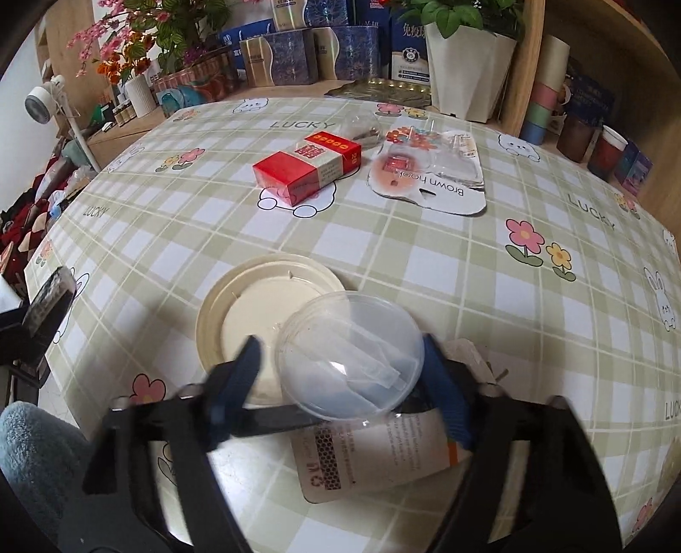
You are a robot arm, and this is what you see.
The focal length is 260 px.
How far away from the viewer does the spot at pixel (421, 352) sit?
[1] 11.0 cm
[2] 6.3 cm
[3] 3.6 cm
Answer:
[1]
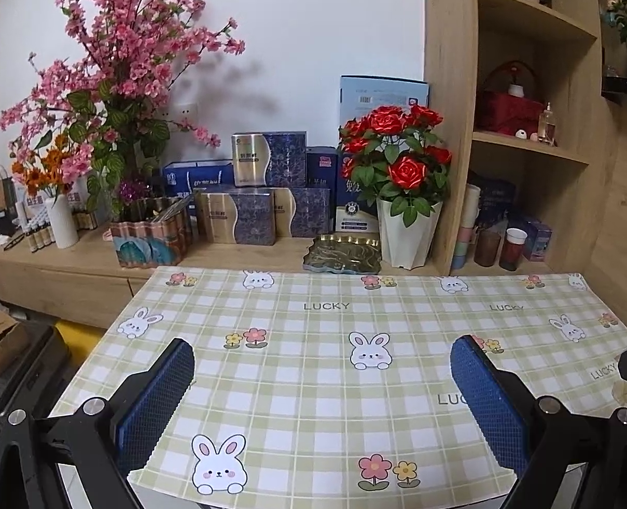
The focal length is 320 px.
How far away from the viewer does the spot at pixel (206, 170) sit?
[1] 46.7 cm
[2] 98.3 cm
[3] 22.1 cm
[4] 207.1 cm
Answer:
[2]
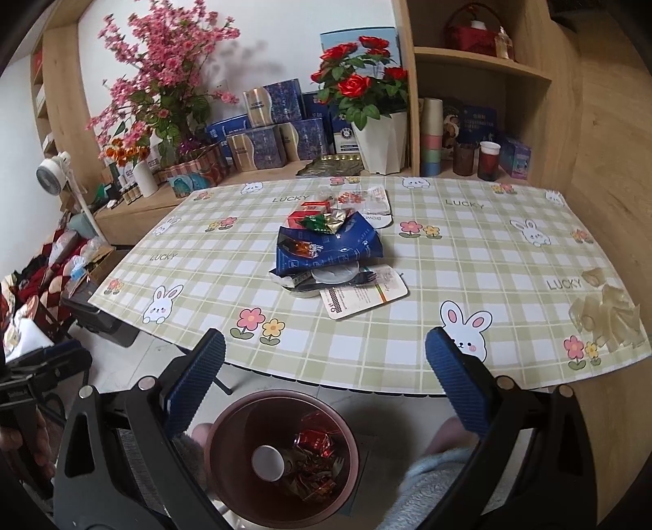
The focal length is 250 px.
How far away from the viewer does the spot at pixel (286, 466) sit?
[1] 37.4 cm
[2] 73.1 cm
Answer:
[1]
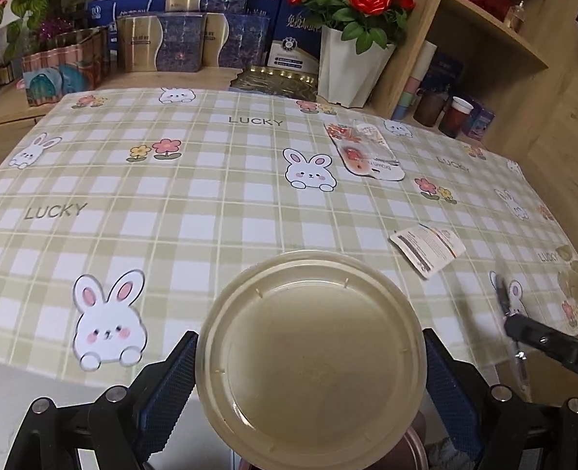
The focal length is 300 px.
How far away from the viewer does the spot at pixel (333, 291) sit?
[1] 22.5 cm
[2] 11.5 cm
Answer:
[2]
